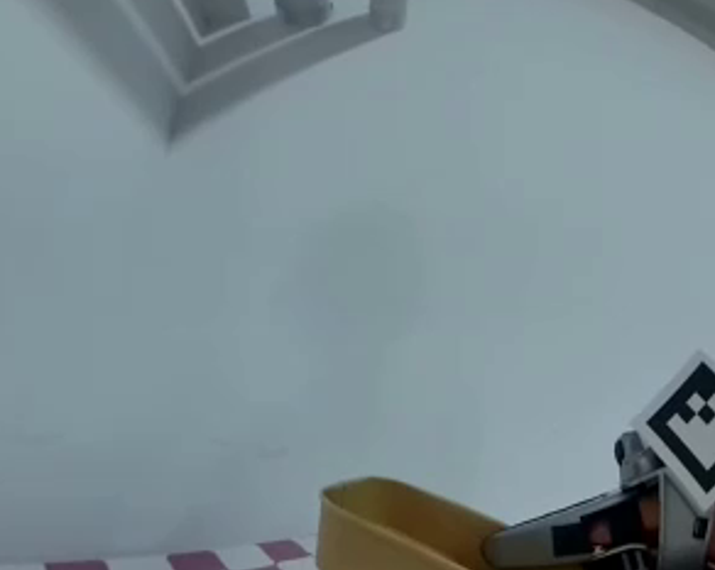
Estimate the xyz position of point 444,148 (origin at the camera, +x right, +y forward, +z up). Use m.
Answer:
(0.201, 0.898, 0.314)

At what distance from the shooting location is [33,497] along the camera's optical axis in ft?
1.33

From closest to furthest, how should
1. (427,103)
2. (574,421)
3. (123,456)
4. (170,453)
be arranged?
(123,456) < (170,453) < (574,421) < (427,103)

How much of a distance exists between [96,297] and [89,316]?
0.04m

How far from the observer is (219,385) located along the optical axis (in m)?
0.73

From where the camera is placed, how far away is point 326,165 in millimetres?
873

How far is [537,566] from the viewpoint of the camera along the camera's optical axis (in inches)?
7.35

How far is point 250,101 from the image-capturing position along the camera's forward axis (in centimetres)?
91.8

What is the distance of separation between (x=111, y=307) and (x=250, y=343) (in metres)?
0.32

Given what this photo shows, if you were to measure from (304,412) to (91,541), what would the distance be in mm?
538

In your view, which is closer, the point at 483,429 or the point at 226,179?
the point at 483,429

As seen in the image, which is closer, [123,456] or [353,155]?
[123,456]

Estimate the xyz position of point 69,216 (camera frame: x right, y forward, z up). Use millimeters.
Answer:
(-488, 551, 157)

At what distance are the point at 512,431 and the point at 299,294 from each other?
0.53 metres

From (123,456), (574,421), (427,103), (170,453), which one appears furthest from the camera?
(427,103)

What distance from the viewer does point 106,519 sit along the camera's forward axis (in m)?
0.53

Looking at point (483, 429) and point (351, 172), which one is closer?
point (483, 429)

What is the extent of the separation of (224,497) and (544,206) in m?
0.97

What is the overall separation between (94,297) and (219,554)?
55.3 cm

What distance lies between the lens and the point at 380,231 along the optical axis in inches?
32.96

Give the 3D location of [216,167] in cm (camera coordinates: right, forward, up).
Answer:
(-31.6, 86.6, 29.4)

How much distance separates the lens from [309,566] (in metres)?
0.48

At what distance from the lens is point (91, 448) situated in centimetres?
56.0
